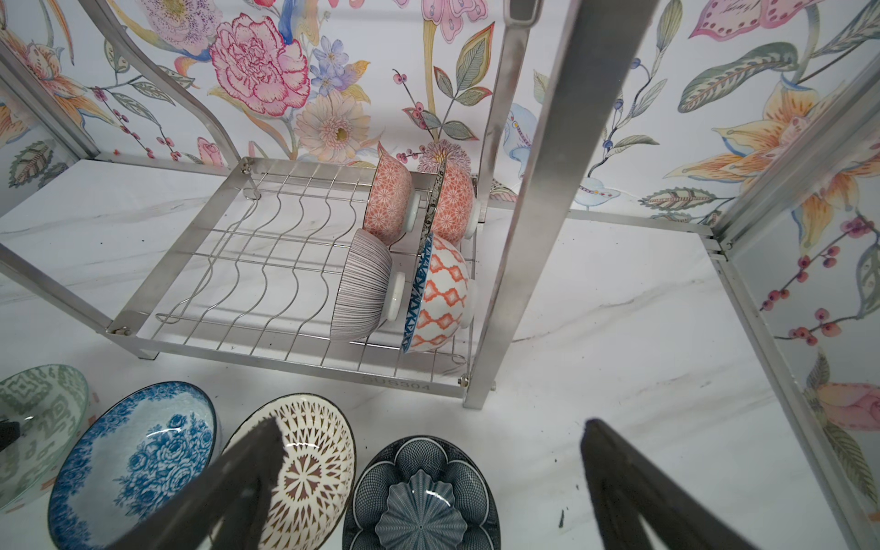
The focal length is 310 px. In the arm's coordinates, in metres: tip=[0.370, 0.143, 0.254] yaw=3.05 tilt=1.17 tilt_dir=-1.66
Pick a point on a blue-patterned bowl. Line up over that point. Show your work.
Blue-patterned bowl: pixel (423, 503)
Where the gripper would land: (428, 500)
Offset right in the image: about -0.004 m
Offset up in the image: about -0.001 m
Image right, in the arm's axes = (cos(yaw), sin(yaw)) = (cos(3.05), sin(3.05)) = (-0.996, 0.091)
Image up, in the arm's axes = (-sin(yaw), cos(yaw)) = (-0.091, -0.996)
Move = offset right * image right + offset up * image up = -0.004 * (-0.996, 0.091) + (-0.001) * (-0.091, -0.996) = (0.004, 0.001) m
Target = tip + move = (0.370, 0.143) + (0.004, 0.001) = (0.374, 0.144) m
Distance to move = sqrt(0.004^2 + 0.001^2) = 0.004 m
Lined up to begin with (within 0.02 m)? 0.004 < 0.02, so yes
